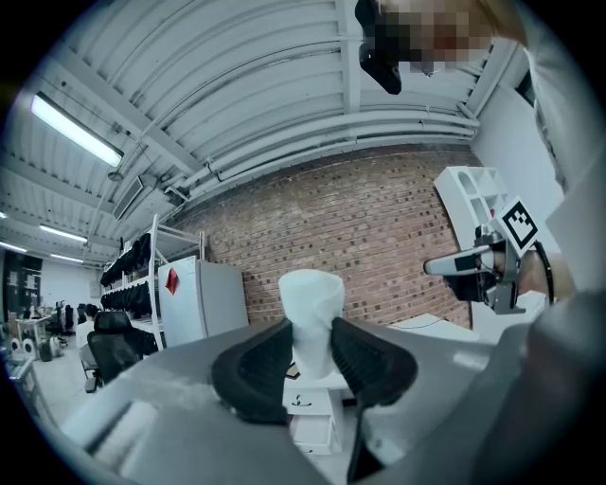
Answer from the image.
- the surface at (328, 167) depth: 138.2 centimeters
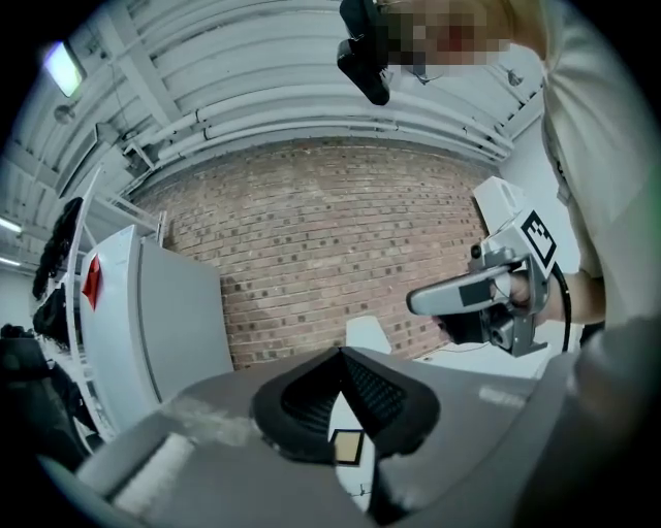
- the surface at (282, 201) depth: 93.0 centimeters
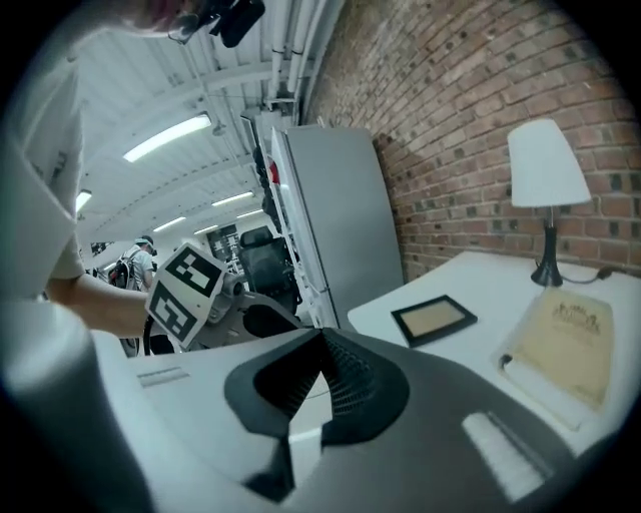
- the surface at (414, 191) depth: 68.7 centimeters
